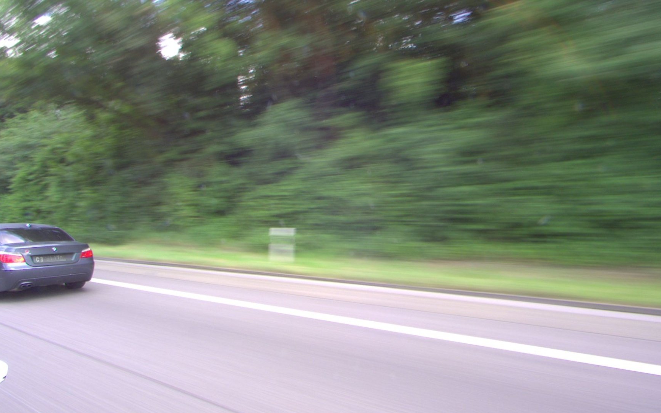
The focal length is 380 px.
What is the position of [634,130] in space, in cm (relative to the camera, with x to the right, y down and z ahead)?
(724, -174, 884)

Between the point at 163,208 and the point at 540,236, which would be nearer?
the point at 540,236

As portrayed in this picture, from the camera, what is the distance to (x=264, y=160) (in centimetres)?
1506

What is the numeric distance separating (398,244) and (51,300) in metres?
8.25

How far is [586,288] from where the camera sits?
7.09 m

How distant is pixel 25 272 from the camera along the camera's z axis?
6136 mm

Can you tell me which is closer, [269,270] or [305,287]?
[305,287]

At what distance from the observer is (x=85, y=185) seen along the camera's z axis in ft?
74.2

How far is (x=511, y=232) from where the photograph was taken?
996cm

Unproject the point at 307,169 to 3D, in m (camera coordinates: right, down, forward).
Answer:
(-0.88, -1.36, 14.39)

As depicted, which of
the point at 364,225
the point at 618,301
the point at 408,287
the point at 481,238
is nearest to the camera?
the point at 618,301

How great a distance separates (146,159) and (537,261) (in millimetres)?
19018

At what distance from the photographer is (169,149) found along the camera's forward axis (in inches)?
784

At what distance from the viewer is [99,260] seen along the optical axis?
7.38 metres

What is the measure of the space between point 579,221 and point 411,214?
14.2 feet

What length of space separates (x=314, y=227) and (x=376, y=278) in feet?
17.0

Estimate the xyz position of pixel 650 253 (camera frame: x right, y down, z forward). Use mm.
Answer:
(7034, 996, 8072)

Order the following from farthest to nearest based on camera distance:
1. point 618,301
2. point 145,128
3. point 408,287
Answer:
1. point 145,128
2. point 408,287
3. point 618,301

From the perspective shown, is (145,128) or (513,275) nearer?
(513,275)

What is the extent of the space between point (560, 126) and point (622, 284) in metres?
4.62

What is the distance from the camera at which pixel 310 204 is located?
13.8 m

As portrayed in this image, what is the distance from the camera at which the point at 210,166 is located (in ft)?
56.2

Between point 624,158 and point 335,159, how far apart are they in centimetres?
829
